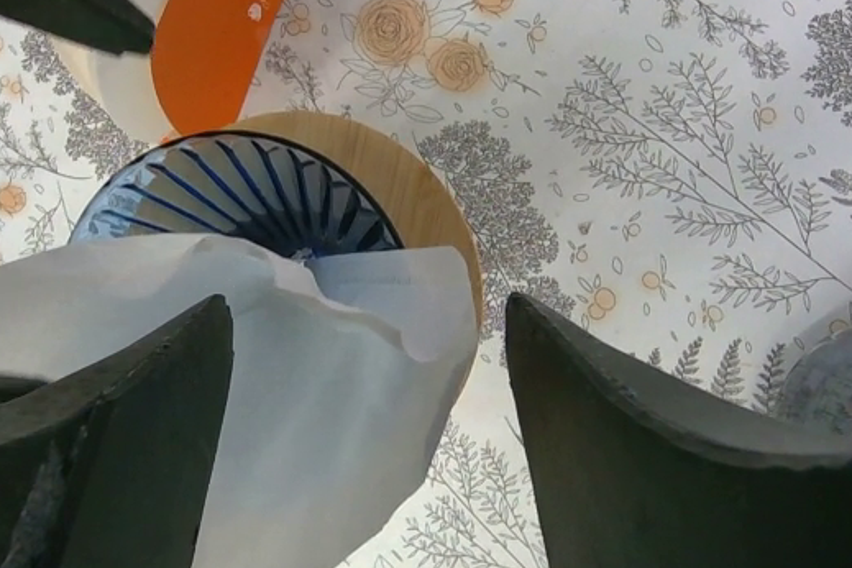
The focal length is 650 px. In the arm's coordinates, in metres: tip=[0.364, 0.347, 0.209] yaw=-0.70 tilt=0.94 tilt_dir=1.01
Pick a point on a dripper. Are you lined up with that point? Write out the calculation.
Dripper: at (253, 179)
Where the gripper would land if lowered straight down: (364, 312)
Error right in the image ≈ -0.028 m
Error up in the image ≈ 0.032 m
Image right, in the arm's axes = (cos(yaw), sin(yaw)) = (cos(-0.70), sin(-0.70)) = (0.765, -0.644)
Image up, in the arm's axes = (-sin(yaw), cos(yaw)) = (0.644, 0.765)
Move = error right · image right + error up · image up = -0.028 · (0.765, -0.644) + 0.032 · (0.644, 0.765) = (-0.001, 0.043) m
New position = tip + move = (0.364, 0.347) + (-0.001, 0.043) = (0.363, 0.390) m
Distance to move = √((-0.001)² + 0.043²) = 0.043 m
Lined up (within 0.02 m)? 0.043 ≥ 0.02, so no
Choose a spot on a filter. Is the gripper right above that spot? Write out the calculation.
Filter: at (319, 403)
Where the gripper would land if lowered straight down: (364, 312)
Error right in the image ≈ -0.006 m
Error up in the image ≈ -0.017 m
Image right, in the arm's axes = (cos(yaw), sin(yaw)) = (cos(-0.70), sin(-0.70)) = (0.765, -0.644)
Image up, in the arm's axes = (-sin(yaw), cos(yaw)) = (0.644, 0.765)
Move = error right · image right + error up · image up = -0.006 · (0.765, -0.644) + (-0.017) · (0.644, 0.765) = (-0.016, -0.009) m
New position = tip + move = (0.364, 0.347) + (-0.016, -0.009) = (0.348, 0.338) m
Distance to move = √((-0.016)² + (-0.009)²) = 0.018 m
Lined up (within 0.02 m)? 0.018 < 0.02, so yes
